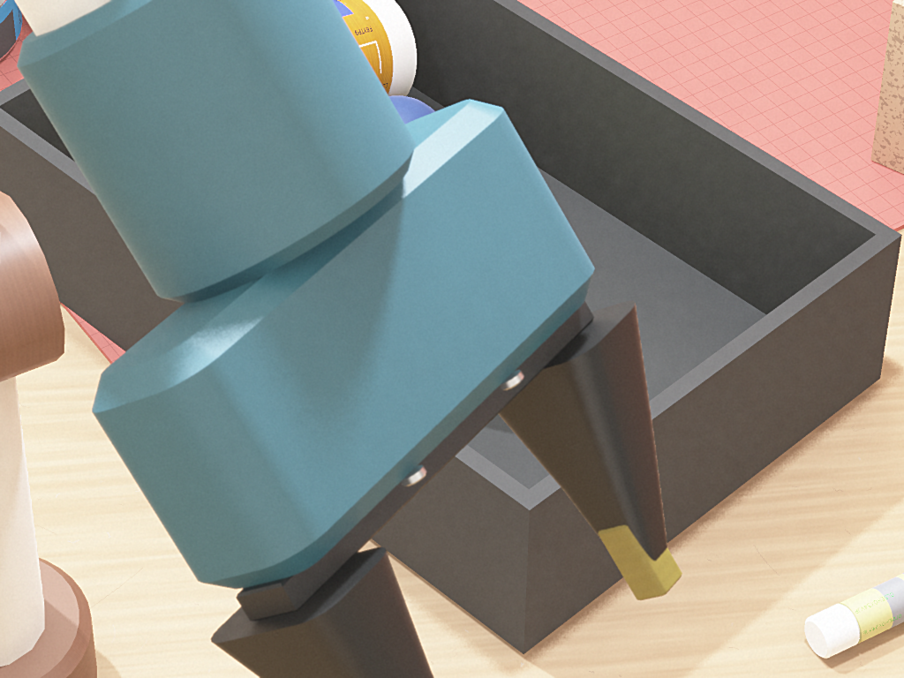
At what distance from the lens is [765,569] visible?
1.107 m

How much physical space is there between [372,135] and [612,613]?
57.4 centimetres

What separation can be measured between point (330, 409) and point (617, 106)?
683 millimetres

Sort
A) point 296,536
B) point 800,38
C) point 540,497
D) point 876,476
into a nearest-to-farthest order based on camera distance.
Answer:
point 296,536, point 540,497, point 876,476, point 800,38

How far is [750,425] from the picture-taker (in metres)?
1.113

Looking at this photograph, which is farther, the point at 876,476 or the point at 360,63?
the point at 876,476

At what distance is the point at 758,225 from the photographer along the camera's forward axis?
1.173 metres

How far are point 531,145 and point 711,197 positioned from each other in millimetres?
102

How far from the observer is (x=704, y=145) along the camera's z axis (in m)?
1.172

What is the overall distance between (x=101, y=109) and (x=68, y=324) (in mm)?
677

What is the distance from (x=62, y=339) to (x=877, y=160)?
0.455m

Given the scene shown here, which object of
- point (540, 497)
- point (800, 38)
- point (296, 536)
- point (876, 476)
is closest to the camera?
point (296, 536)

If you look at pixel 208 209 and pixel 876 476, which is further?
pixel 876 476

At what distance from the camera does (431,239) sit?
55.8 centimetres

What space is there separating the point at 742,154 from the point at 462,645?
0.225 meters

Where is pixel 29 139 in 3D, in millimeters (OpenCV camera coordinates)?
(-162, -77, 1159)

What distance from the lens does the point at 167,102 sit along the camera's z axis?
0.523 metres

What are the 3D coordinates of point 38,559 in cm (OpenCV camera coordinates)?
(-14.0, 7.5, 102.5)

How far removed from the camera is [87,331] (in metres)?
1.191

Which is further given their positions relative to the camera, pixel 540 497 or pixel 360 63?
pixel 540 497

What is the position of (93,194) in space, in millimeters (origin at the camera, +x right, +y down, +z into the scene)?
(-135, -54, 1137)

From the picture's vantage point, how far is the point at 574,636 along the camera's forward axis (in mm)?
1082

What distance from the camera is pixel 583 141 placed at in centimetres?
122.9
